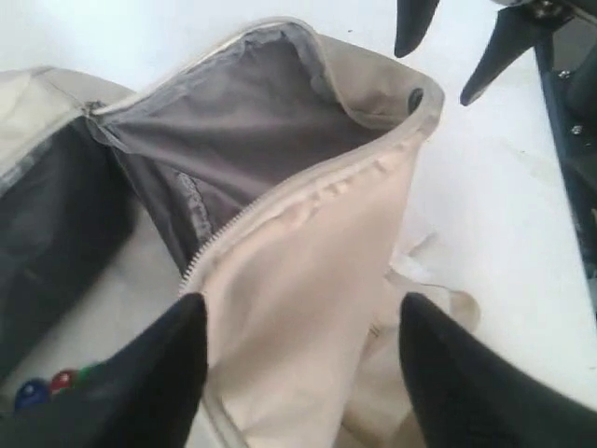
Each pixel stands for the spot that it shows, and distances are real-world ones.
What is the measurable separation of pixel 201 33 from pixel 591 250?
19.13 inches

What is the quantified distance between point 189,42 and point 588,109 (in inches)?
17.45

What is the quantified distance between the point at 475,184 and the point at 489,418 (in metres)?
0.384

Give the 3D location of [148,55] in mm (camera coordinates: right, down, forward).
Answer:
(-181, -180, 564)

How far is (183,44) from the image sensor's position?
569 millimetres

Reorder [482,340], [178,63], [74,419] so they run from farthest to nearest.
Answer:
1. [178,63]
2. [482,340]
3. [74,419]

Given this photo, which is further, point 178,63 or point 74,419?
point 178,63

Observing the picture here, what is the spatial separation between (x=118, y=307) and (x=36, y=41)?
417 mm

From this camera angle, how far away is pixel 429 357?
4.33 inches

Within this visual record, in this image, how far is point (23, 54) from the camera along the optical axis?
1.915ft

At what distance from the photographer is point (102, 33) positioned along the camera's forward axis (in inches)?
23.19

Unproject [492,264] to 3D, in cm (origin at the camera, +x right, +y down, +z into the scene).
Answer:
(17.1, 5.4, 40.4)

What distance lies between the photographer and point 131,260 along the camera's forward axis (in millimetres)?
381

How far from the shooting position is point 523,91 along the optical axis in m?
0.488

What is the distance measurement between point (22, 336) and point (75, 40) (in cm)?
40.5

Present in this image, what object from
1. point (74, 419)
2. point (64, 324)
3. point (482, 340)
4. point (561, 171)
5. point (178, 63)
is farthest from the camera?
point (178, 63)

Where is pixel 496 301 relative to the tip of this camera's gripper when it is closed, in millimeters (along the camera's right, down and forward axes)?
(166, 50, 270)

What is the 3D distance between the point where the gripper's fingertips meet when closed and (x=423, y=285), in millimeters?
275

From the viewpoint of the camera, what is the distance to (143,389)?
9.0 cm

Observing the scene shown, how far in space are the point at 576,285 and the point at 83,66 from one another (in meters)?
0.576

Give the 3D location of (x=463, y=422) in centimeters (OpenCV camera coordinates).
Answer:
(3.5, 4.6, 9.8)

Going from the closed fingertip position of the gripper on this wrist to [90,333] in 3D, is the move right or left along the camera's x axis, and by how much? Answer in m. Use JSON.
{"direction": "left", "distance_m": 0.159}

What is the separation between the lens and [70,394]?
0.073 m

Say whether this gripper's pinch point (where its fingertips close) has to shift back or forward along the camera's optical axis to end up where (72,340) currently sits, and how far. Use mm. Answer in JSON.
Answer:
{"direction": "forward", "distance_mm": 232}

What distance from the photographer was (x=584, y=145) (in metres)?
0.450

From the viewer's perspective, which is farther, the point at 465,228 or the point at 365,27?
the point at 365,27

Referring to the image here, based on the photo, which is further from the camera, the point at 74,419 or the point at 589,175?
the point at 589,175
